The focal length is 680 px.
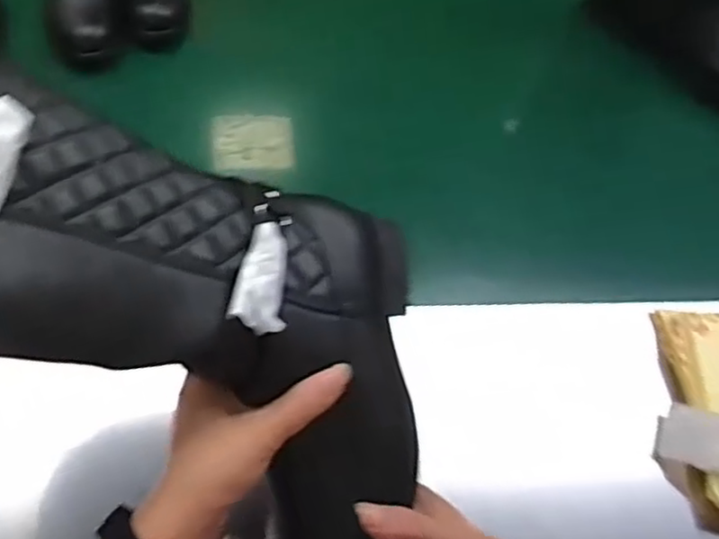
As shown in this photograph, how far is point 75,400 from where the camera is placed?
89.3 cm

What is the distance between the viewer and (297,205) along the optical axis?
429 mm

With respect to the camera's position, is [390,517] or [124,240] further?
[390,517]

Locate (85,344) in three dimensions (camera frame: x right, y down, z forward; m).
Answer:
(-0.137, 0.038, 0.322)

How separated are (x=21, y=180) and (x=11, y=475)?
2.230ft

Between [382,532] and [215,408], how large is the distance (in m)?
0.11

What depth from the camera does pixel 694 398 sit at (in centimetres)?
63.3

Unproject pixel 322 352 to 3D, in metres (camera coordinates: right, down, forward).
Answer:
(-0.024, 0.047, 0.397)

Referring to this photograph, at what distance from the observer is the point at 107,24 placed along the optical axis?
2.422 feet

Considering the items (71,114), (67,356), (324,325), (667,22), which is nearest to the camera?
(67,356)

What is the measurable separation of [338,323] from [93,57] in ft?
1.62

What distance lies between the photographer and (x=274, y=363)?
382 millimetres

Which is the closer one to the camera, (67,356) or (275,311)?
(67,356)

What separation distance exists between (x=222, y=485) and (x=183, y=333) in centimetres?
8.4

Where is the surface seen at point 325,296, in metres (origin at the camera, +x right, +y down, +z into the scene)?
(-0.024, 0.016, 0.416)

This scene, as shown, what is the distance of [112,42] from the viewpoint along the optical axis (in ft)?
2.42

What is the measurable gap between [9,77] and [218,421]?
0.724 ft

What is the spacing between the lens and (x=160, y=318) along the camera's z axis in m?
0.35

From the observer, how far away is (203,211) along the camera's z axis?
0.39 meters

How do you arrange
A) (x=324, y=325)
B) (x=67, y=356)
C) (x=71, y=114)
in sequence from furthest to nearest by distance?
1. (x=324, y=325)
2. (x=71, y=114)
3. (x=67, y=356)

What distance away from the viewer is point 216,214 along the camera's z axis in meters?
0.39

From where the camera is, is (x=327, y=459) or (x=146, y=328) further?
(x=327, y=459)

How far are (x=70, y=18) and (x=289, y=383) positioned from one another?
22.80 inches
